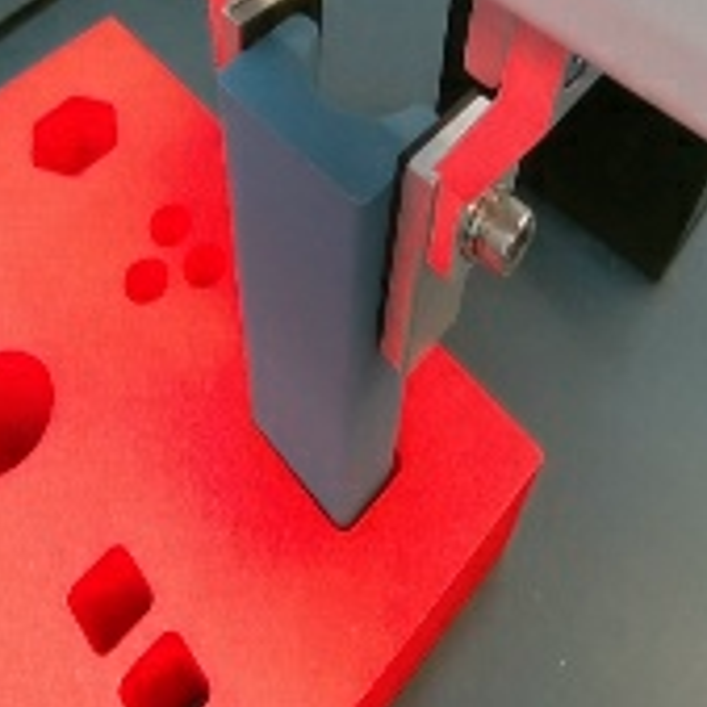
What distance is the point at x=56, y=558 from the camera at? It's 0.173 meters away.
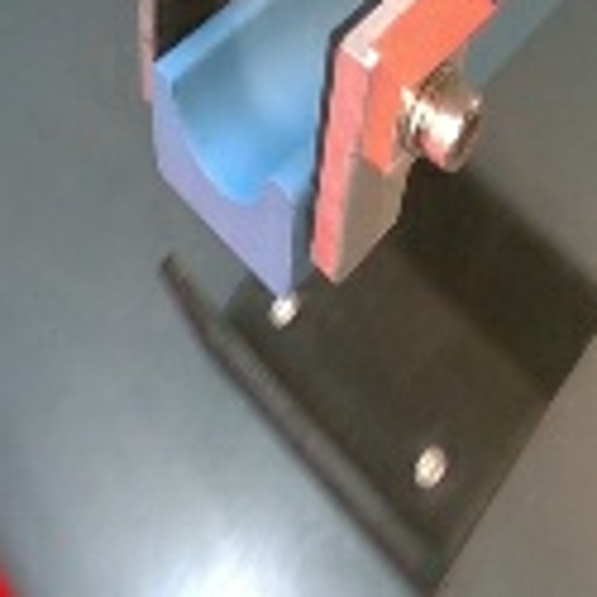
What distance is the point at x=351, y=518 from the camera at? It's 0.303 meters away.
